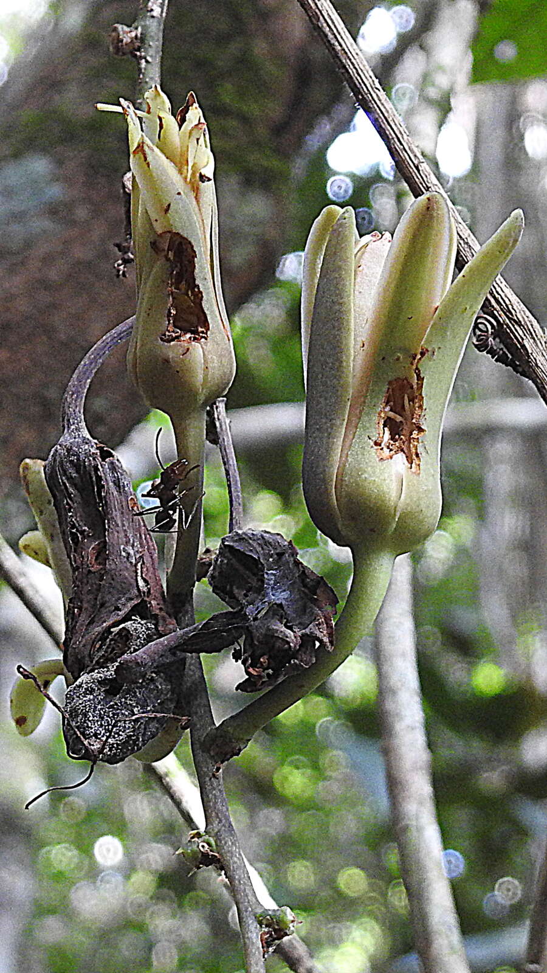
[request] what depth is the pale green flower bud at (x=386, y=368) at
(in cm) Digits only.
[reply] 11.8
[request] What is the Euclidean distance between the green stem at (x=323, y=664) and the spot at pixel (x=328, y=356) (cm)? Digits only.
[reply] 2.5
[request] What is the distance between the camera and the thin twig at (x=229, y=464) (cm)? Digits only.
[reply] 13.2
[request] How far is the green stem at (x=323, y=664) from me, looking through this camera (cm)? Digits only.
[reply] 11.4
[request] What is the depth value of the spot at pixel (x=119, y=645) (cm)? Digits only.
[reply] 11.3
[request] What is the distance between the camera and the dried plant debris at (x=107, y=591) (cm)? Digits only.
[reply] 11.5
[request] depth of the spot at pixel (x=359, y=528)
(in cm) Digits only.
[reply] 11.7
